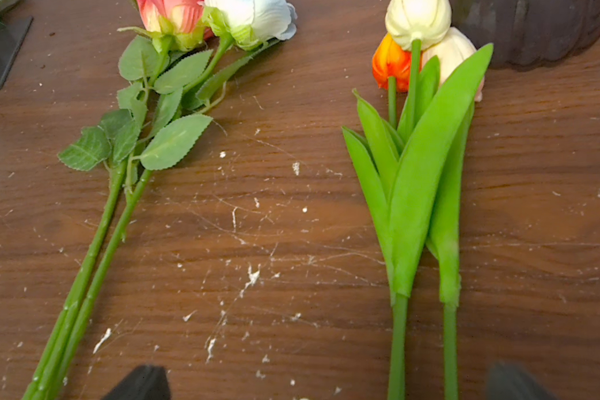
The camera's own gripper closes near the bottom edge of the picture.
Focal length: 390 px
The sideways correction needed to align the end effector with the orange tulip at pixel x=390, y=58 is 0.045m right.
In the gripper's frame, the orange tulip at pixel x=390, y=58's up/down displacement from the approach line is 0.036m up.
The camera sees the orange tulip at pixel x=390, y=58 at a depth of 0.242m.
